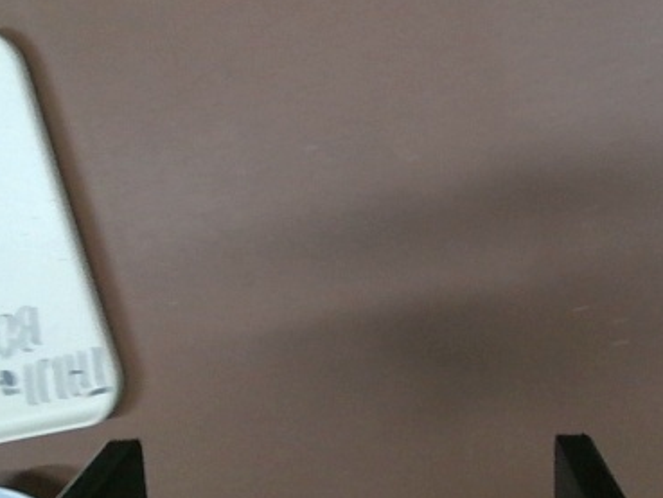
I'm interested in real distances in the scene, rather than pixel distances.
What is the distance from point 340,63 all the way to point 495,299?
5.73 inches

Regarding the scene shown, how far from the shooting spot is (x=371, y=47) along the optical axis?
0.350 metres

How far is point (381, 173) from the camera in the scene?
14.23 inches

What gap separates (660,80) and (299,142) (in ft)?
0.610

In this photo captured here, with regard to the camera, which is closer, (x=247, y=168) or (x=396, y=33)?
(x=396, y=33)

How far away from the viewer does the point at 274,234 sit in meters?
0.397

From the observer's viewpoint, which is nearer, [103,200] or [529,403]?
[529,403]

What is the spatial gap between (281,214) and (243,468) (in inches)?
6.30

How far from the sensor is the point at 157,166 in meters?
0.423

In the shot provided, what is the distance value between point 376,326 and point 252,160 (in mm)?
115

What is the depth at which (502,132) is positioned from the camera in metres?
0.330

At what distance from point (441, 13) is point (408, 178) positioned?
0.084m

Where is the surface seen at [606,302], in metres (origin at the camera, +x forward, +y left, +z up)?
(0.325, -0.132, -0.026)

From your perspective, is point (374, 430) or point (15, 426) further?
point (15, 426)

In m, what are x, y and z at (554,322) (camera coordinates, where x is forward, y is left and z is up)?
(0.337, -0.110, -0.036)

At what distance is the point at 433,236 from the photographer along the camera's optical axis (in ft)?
1.167

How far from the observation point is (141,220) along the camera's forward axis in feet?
1.430

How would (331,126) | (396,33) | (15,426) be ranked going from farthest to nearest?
1. (15,426)
2. (331,126)
3. (396,33)

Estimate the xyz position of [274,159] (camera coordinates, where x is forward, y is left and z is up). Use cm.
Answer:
(38.8, 3.1, 5.0)

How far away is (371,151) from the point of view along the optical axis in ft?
1.187

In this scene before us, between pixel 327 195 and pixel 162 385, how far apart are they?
17.1 cm

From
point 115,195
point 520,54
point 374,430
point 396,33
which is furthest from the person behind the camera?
point 115,195

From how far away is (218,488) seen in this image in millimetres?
449
